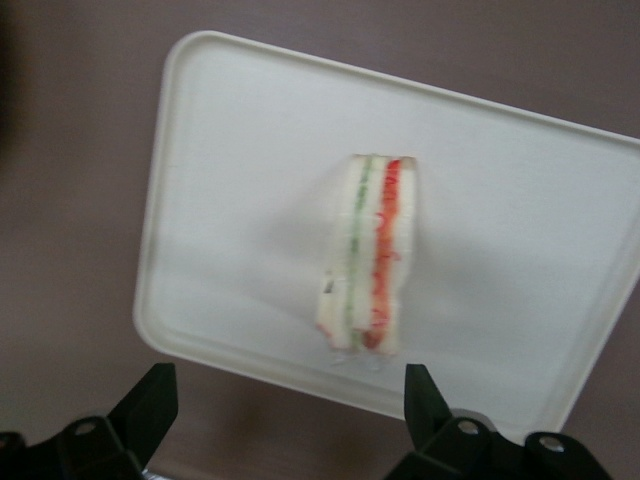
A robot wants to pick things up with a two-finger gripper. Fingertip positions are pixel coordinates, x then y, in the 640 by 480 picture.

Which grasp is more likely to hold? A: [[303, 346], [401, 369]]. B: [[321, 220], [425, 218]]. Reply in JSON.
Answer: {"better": "B", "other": "slips"}

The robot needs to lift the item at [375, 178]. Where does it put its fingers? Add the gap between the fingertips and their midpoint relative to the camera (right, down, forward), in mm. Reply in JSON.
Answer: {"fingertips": [[315, 247], [421, 260]], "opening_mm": 77, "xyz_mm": [32, 6, 280]}

